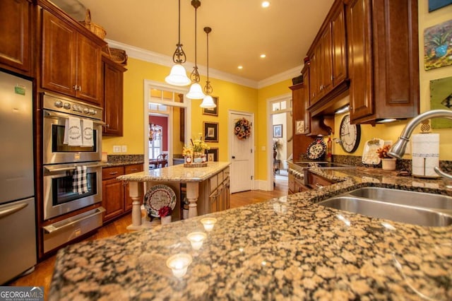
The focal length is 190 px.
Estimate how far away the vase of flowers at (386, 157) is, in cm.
171.2
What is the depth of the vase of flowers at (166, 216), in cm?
170.7
